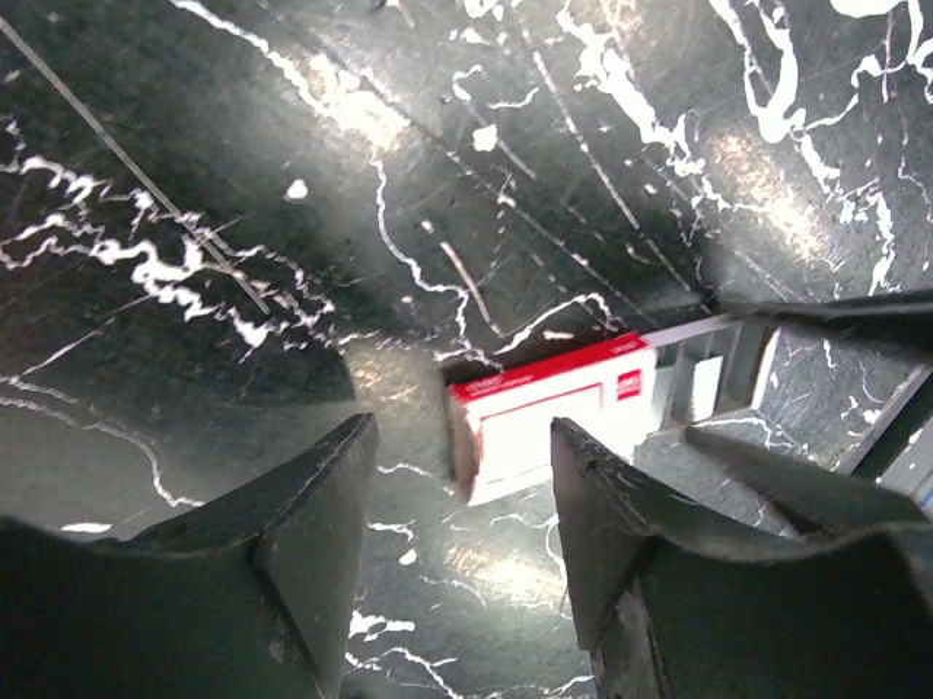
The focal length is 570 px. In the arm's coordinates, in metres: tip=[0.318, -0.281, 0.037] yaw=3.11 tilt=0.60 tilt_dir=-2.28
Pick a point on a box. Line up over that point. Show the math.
Box: at (598, 385)
Going straight down, the gripper lands at: (430, 390)
Gap right in the image ≈ 0.051 m
Gap up in the image ≈ -0.002 m
Image right, in the arm's axes = (cos(yaw), sin(yaw)) = (cos(3.11), sin(3.11)) = (-1.000, 0.032)
Image up, in the arm's axes = (-sin(yaw), cos(yaw)) = (-0.032, -1.000)
Move = gap right · image right + gap up · image up = 0.051 · (-1.000, 0.032) + (-0.002) · (-0.032, -1.000) = (-0.051, 0.004) m
Goal = tip + move = (0.318, -0.281) + (-0.051, 0.004) = (0.267, -0.277) m
Distance to move = √((-0.051)² + 0.004²) = 0.051 m
Lined up before moving (within 0.02 m)? 0.051 ≥ 0.02, so no
